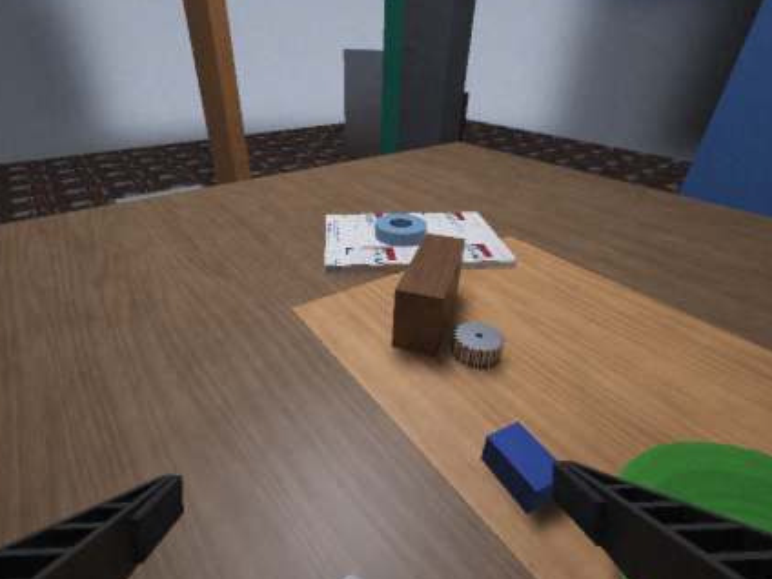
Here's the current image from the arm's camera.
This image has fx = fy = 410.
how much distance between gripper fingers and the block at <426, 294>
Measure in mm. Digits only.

245

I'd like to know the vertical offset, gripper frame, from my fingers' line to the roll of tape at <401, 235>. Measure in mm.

126 up

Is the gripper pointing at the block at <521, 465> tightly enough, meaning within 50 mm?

no

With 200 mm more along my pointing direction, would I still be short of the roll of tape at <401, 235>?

yes

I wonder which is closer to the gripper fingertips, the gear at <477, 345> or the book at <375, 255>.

gear

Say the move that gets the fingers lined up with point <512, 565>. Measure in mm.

83 right / 100 down

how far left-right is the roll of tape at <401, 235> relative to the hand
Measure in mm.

50 right

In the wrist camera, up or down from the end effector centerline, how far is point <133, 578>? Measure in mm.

102 down

